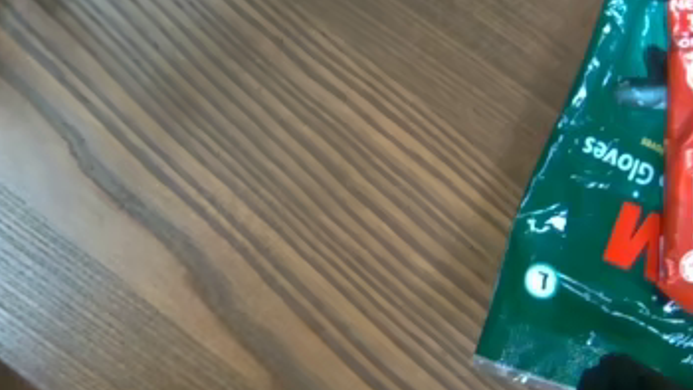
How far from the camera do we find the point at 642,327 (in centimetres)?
29.7

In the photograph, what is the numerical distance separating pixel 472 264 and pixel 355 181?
6.6cm

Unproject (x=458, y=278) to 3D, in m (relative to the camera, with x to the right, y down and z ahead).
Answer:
(0.051, 0.038, 0.307)

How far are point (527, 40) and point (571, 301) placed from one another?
12.1 cm

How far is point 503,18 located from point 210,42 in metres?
0.139

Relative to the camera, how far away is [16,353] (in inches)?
11.28

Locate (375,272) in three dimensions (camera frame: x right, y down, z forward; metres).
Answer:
(0.012, 0.035, 0.303)

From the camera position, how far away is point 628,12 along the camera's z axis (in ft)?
0.977

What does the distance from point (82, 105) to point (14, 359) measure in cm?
12.1

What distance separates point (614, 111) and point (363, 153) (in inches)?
4.45

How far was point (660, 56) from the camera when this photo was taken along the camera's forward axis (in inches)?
11.63

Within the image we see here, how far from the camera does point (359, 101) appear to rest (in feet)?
0.989

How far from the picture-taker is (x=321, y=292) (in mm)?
300

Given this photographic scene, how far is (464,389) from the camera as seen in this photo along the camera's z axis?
307 millimetres

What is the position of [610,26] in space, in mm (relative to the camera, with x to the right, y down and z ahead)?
(119, -76, 299)

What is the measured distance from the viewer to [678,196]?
0.292 metres

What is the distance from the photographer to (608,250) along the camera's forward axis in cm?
29.6

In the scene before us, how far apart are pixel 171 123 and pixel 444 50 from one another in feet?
0.435
